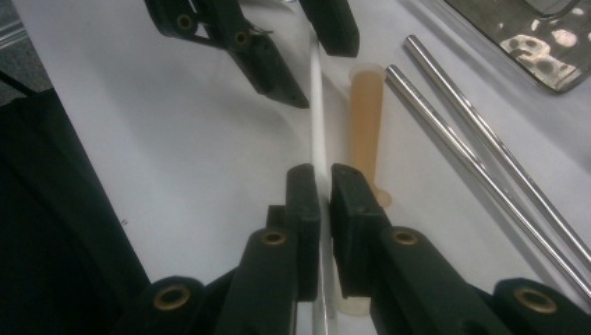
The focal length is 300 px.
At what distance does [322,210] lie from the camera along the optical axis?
0.310 ft

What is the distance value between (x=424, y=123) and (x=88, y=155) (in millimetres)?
191

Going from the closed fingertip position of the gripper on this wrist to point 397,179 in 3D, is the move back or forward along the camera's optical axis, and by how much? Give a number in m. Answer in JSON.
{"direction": "forward", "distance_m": 0.051}

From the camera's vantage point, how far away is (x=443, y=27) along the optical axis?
0.662 feet

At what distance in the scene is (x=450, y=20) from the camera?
20.4 centimetres

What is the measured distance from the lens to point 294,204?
0.260 ft

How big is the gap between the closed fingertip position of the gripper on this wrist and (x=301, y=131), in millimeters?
66

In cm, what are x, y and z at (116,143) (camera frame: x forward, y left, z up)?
(16.8, 10.0, 1.4)

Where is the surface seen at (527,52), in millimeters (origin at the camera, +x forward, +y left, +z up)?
(180, -139, 69)

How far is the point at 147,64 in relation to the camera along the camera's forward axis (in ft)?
0.614

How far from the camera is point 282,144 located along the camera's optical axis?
0.169 metres

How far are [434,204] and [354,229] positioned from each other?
10.4 centimetres

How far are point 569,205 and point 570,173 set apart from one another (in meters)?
0.019

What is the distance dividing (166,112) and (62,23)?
103 millimetres

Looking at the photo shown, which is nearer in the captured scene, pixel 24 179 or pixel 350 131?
pixel 350 131

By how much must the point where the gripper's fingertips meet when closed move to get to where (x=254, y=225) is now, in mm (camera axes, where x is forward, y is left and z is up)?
(41, 29, -22)

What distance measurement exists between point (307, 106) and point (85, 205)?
0.536 feet

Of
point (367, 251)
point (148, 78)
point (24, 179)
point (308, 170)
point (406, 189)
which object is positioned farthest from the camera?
point (24, 179)

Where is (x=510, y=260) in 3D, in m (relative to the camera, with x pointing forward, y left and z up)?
(0.149, -0.107, -0.046)

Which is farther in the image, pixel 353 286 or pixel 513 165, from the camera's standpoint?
pixel 513 165

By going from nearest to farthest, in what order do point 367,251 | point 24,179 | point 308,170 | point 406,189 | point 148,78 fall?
point 367,251 < point 308,170 < point 406,189 < point 148,78 < point 24,179

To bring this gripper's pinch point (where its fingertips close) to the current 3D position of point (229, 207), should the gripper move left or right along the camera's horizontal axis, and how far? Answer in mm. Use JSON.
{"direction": "left", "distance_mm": 43}

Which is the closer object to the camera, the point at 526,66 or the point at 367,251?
the point at 367,251

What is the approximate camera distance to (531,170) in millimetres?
166

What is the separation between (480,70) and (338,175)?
0.508 feet

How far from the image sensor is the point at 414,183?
0.162 metres

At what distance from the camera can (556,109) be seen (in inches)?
7.10
